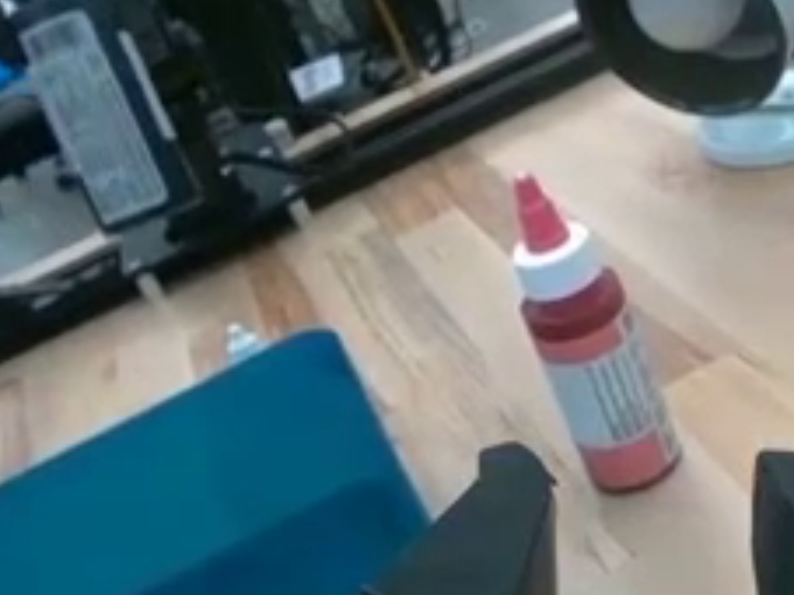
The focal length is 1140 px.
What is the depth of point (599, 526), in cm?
39.6
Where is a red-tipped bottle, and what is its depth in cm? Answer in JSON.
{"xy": [578, 313], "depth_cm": 36.8}
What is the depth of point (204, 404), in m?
0.437
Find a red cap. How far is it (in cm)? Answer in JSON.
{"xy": [547, 236], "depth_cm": 36.6}
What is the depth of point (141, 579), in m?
0.450
